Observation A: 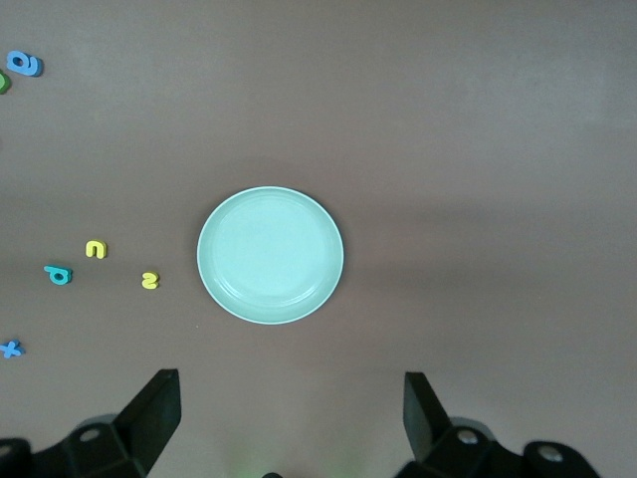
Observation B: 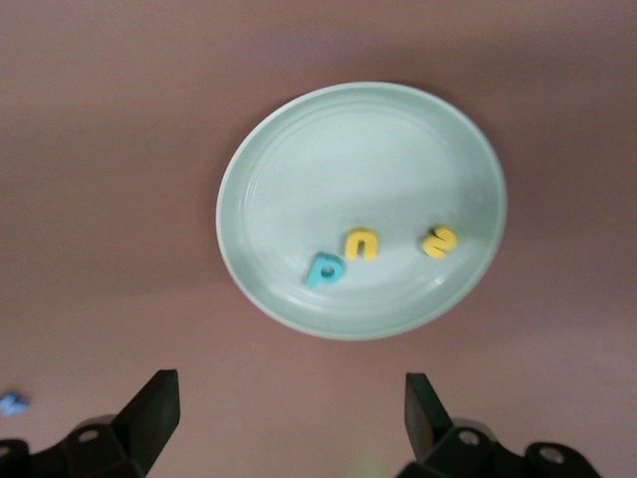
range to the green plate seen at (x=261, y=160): 0.257 m
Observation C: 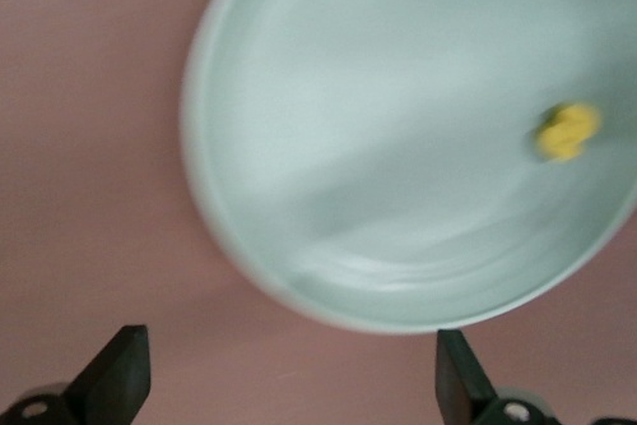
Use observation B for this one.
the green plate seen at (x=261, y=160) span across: 0.194 m
